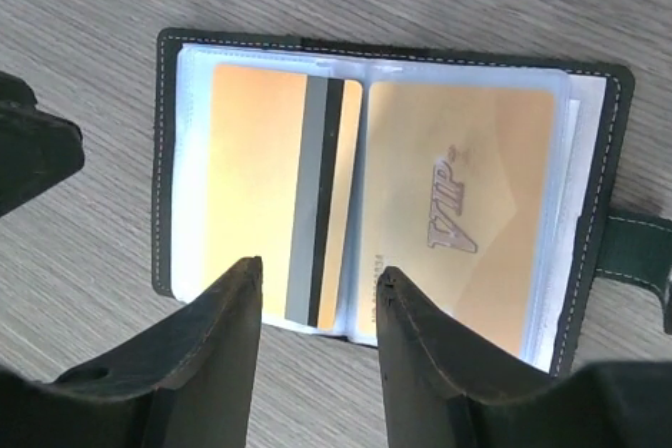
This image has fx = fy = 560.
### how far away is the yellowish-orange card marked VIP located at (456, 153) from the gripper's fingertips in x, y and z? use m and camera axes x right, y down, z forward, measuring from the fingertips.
(0.042, -0.035, 0.019)

